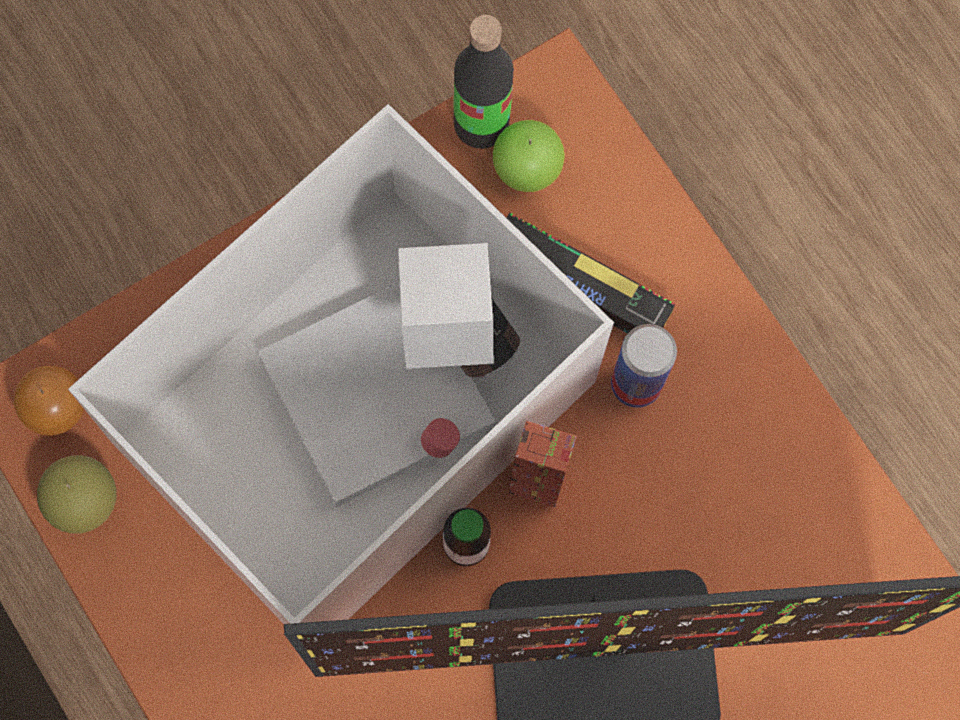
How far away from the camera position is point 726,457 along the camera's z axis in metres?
1.887

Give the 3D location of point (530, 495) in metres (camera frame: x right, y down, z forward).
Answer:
(0.051, 0.136, 1.851)

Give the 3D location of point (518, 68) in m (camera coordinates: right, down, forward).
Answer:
(0.042, -0.316, 1.996)

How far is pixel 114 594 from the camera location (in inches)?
72.46

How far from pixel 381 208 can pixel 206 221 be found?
0.726m

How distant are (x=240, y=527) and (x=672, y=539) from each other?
1.432 ft

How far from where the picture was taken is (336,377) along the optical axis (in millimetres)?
1872

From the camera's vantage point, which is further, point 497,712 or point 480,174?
point 480,174

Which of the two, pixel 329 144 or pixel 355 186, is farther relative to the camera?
pixel 329 144

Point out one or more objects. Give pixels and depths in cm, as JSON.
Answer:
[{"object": "cylinder", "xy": [440, 437], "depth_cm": 182.9}]

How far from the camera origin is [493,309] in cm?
182.3

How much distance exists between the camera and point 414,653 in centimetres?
159.3

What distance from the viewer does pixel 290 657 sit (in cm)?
182.7

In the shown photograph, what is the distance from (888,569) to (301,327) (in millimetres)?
648

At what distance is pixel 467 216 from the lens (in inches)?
70.70

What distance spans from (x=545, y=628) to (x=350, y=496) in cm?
41.3

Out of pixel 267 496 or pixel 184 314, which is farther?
pixel 267 496

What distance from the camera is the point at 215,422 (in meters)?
1.885
